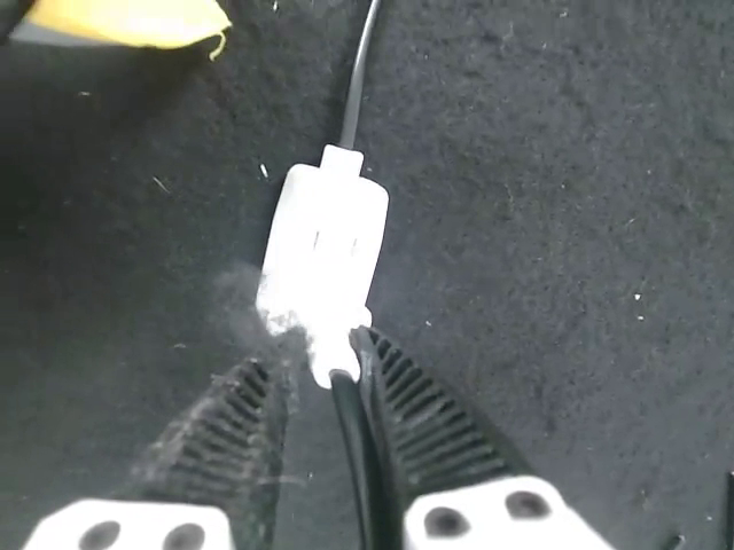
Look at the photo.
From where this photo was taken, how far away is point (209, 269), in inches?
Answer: 6.1 inches
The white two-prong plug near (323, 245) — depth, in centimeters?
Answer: 14.6 centimeters
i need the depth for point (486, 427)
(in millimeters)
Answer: 93 millimeters
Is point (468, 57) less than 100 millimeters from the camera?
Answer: nope
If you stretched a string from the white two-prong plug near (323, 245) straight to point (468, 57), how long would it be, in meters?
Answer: 0.066 meters
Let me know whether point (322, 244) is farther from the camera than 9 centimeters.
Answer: yep
